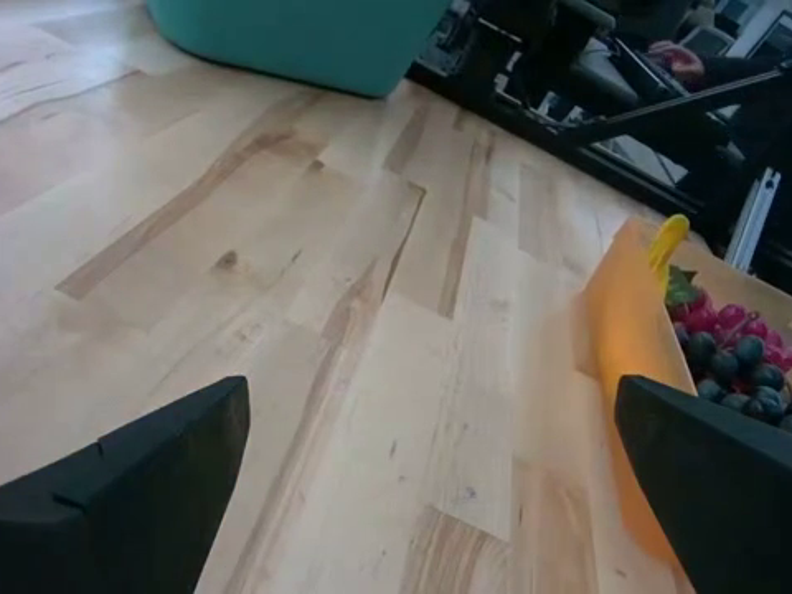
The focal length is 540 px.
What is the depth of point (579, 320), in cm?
39.2
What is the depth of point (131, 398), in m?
0.20
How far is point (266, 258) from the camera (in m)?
0.30
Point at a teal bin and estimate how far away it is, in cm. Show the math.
Position in the image: (342, 43)
Endpoints: (182, 48), (421, 48)
Size in the image = 421 − 182 = 239 px
Physical size ≈ 21.9 cm
Distance = focal length × physical size / size in the image = 540 × 21.9 / 239 = 49.5 cm
